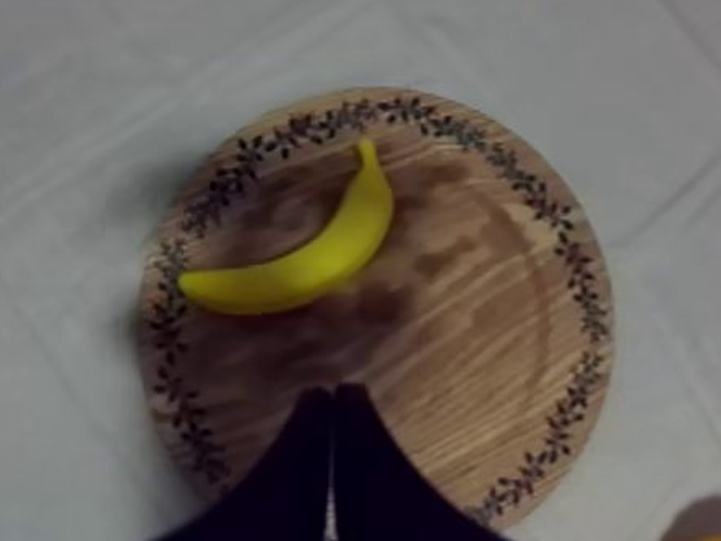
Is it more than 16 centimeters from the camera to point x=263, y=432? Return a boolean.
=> true
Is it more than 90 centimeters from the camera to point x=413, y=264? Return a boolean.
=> false
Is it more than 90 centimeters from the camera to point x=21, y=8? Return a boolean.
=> false
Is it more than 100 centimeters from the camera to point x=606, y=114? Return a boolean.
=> false
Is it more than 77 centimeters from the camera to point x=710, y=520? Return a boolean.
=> false
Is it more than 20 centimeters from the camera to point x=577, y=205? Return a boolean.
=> true
